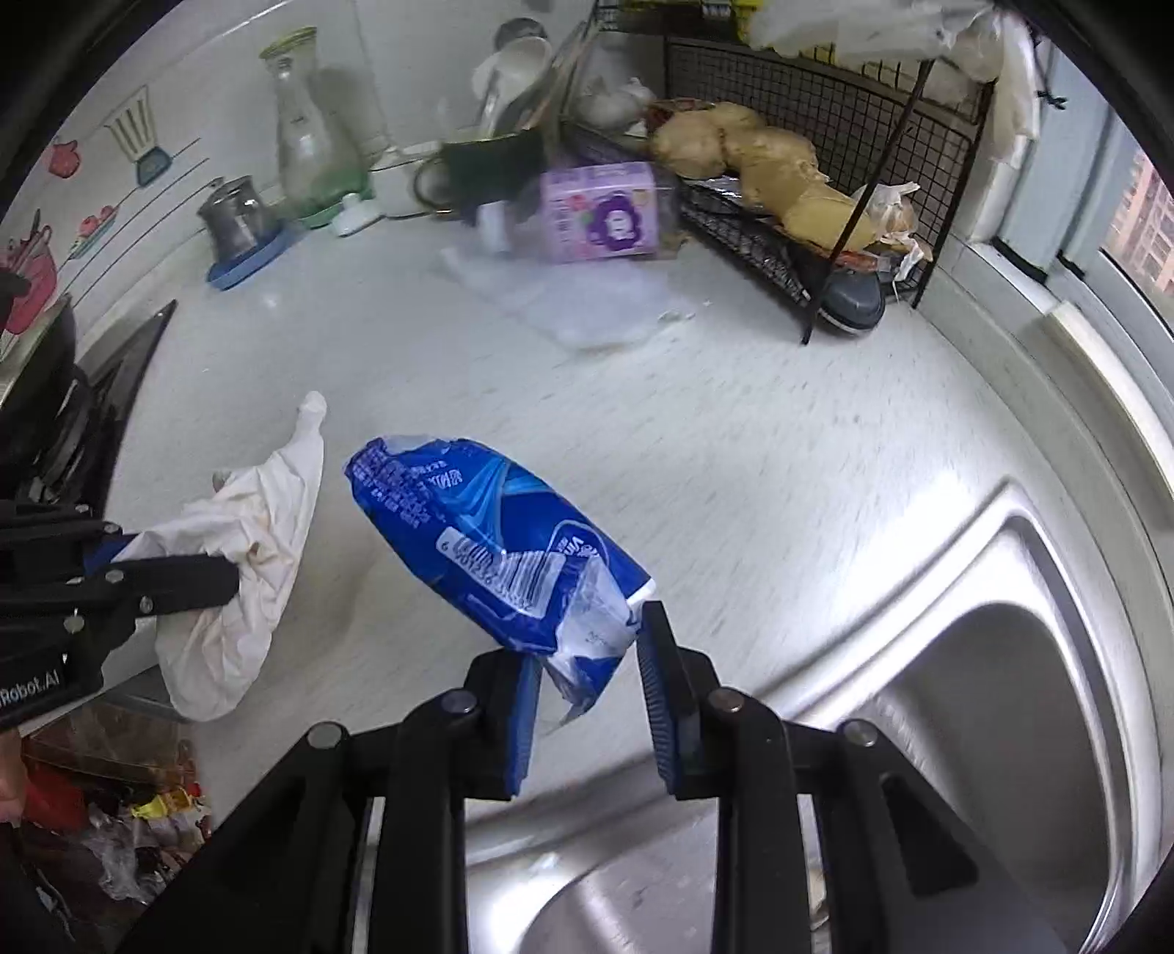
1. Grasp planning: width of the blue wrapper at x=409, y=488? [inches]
1.5 inches.
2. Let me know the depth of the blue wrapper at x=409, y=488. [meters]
0.105 meters.
